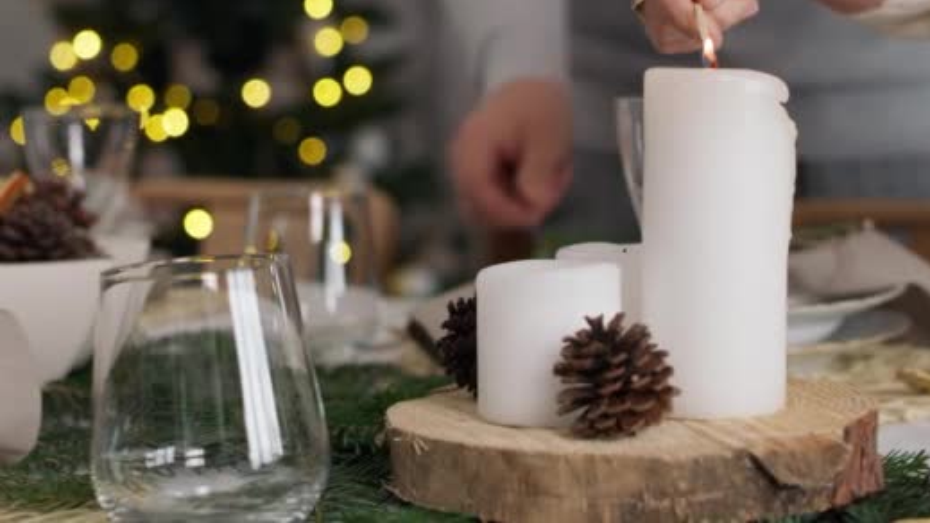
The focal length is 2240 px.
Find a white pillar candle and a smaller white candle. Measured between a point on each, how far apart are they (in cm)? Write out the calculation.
White pillar candle: pixel (717, 237), depth ≈ 109.5 cm
Smaller white candle: pixel (533, 332), depth ≈ 108.9 cm
Gap in the image plane ≈ 10.1 cm
Depth gap = 109.5 - 108.9 = 0.6 cm
Total distance = sqrt(gap in the image plane^2 + depth gap^2) = sqrt(10.1^2 + 0.6^2) = 10.1 cm
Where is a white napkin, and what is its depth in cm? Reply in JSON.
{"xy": [887, 271], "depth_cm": 153.3}
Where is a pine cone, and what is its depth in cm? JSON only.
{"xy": [613, 378], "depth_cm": 106.3}
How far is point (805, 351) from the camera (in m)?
1.45
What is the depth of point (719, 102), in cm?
109.1
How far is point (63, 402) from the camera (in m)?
1.38
